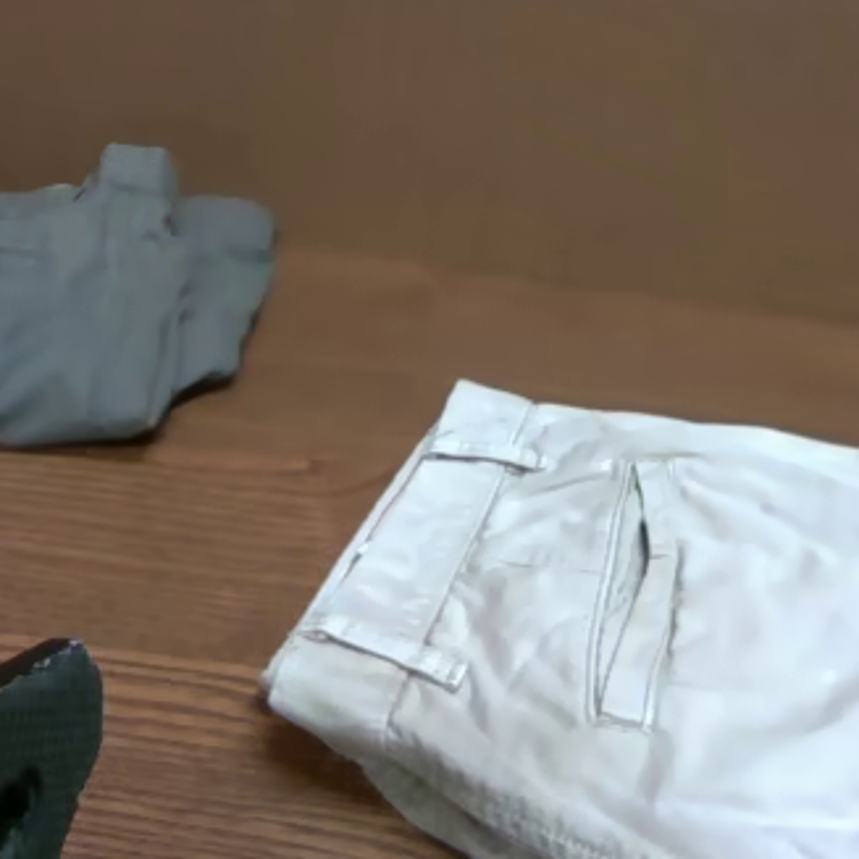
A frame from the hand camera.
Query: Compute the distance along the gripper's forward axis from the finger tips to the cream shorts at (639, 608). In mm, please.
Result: 170mm
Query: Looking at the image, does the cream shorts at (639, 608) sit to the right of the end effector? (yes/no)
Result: Yes
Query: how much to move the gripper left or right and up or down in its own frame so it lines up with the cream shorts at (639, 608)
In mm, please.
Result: 47mm to the right, 133mm down
